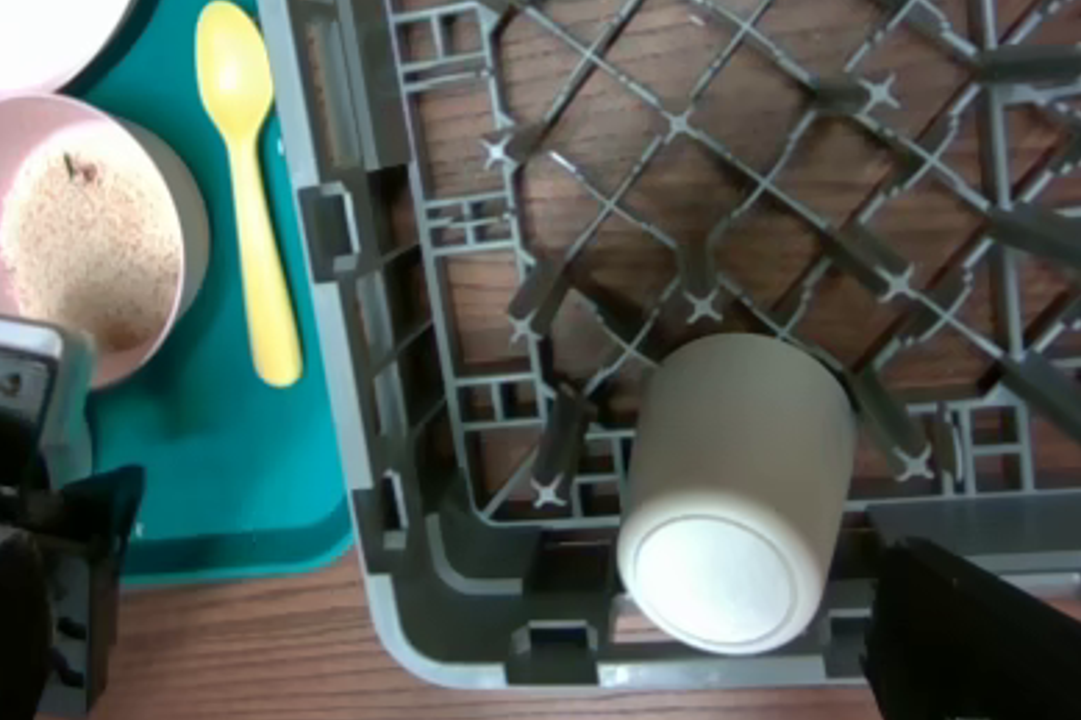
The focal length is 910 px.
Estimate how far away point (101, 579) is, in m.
0.292
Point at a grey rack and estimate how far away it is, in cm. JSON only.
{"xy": [1071, 98], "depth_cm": 29.8}
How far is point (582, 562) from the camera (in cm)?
33.5
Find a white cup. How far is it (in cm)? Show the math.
Position in the image: (746, 423)
Endpoints: (709, 648), (764, 338)
Size in the image = sqrt((764 - 709)^2 + (648 - 338)^2) = 315 px
Actual size ≈ 10.2 cm
Depth = focal length * actual size / size in the image = 910 * 10.2 / 315 = 29.5 cm
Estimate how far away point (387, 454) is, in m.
0.292
